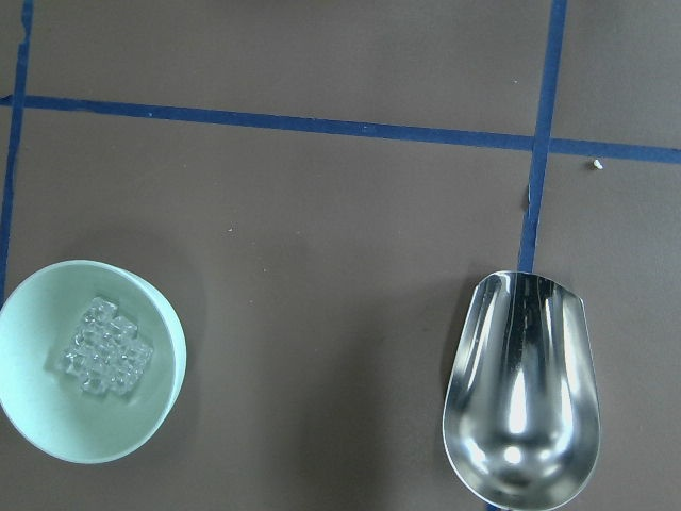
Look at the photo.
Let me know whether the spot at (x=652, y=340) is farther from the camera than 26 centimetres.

yep

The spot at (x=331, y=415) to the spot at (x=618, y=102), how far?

It comes to 30 centimetres.

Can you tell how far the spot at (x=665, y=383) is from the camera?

Approximately 33 centimetres.

